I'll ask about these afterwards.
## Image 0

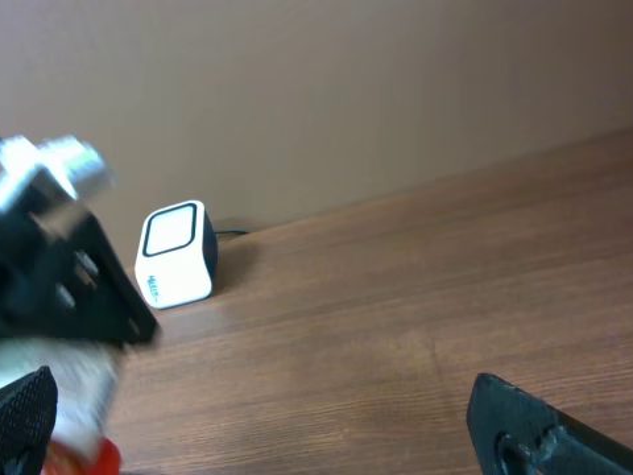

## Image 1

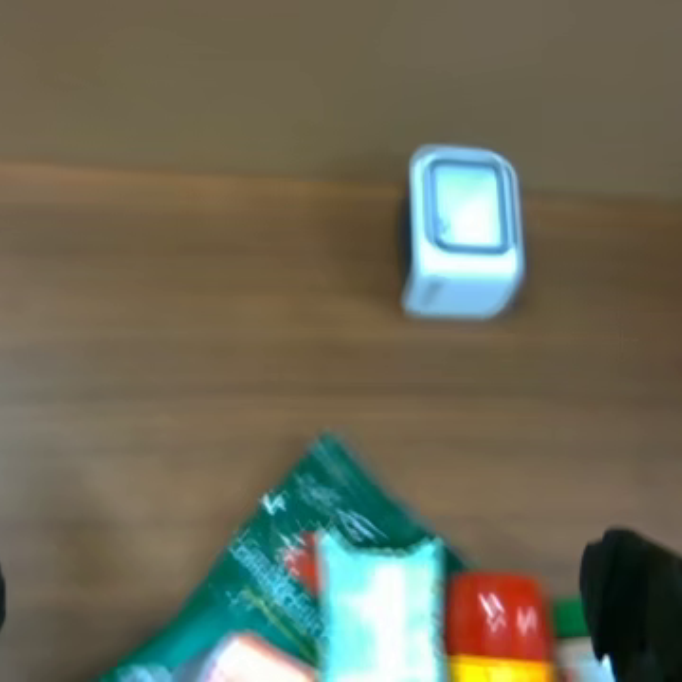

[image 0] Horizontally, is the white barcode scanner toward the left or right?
left
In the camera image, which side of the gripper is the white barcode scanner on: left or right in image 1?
right
